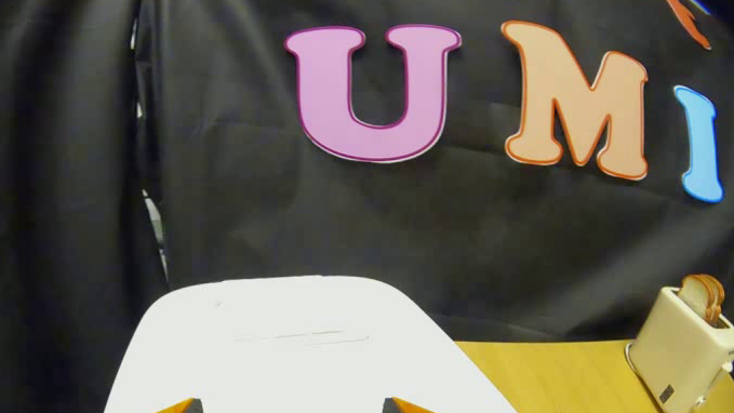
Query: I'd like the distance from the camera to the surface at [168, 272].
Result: about 59.8 cm
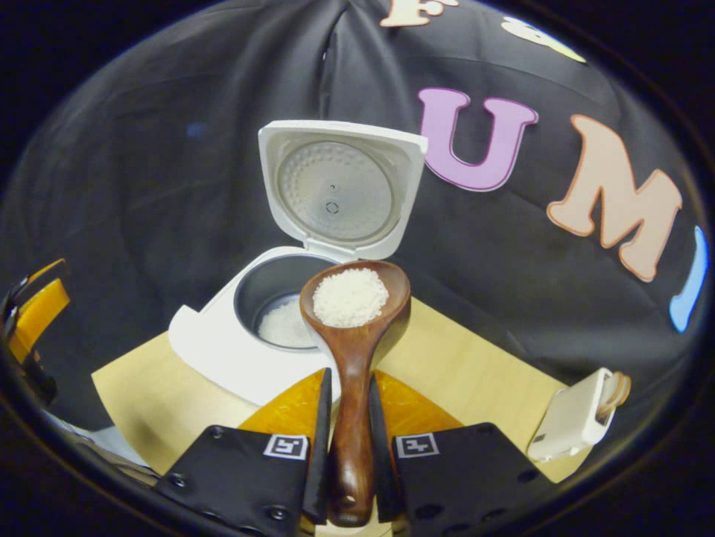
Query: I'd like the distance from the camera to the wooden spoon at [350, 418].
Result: about 8.6 cm
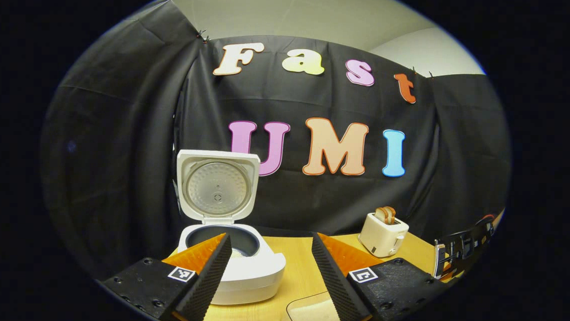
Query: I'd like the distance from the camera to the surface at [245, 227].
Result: about 44.1 cm
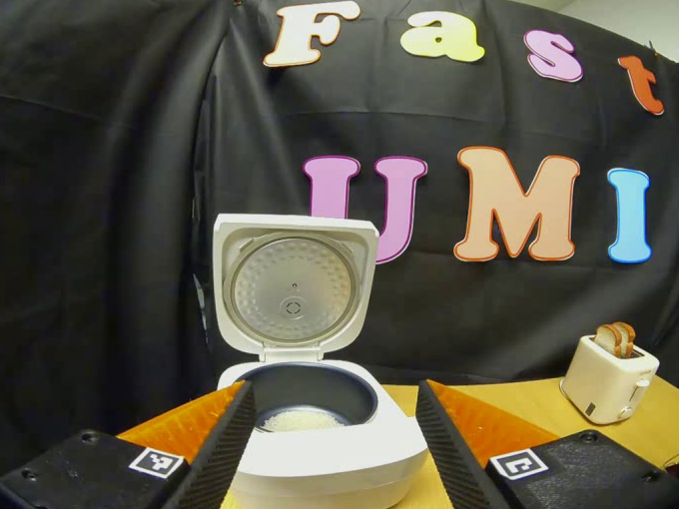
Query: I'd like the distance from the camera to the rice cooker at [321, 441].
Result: about 24.0 cm
